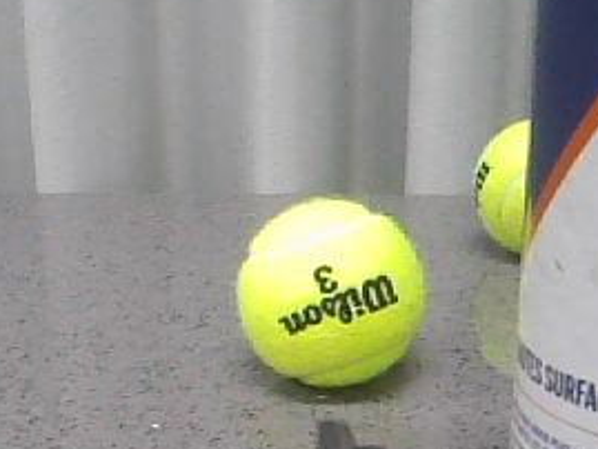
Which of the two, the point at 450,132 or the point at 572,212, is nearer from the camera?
the point at 572,212

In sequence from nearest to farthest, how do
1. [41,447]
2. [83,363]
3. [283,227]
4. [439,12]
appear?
[41,447] < [283,227] < [83,363] < [439,12]

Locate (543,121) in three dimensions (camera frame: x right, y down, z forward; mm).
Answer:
(51, -21, 226)

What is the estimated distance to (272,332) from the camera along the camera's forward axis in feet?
1.227

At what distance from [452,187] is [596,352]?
45.1cm

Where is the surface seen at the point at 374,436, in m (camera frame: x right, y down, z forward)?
(0.025, 0.070, 0.358)

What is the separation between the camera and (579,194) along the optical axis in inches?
8.55

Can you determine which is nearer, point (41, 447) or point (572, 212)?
point (572, 212)

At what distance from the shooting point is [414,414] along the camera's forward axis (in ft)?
1.222

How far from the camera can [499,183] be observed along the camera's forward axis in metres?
0.522

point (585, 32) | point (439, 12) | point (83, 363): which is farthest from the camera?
point (439, 12)

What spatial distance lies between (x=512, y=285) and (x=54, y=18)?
1.041 feet

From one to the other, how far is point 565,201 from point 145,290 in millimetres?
311

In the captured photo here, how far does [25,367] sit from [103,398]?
0.045 m

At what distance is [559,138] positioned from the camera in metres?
0.221

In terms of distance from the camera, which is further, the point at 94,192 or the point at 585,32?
the point at 94,192

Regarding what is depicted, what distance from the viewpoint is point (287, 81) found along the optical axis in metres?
0.654

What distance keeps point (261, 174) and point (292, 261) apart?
30.4cm

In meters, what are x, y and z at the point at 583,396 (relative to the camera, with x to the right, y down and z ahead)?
(0.060, 0.036, 0.226)

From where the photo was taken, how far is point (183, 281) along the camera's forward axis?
513mm

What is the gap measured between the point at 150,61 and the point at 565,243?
48.3 cm

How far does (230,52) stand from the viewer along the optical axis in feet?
2.162

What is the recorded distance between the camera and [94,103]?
66.6 centimetres
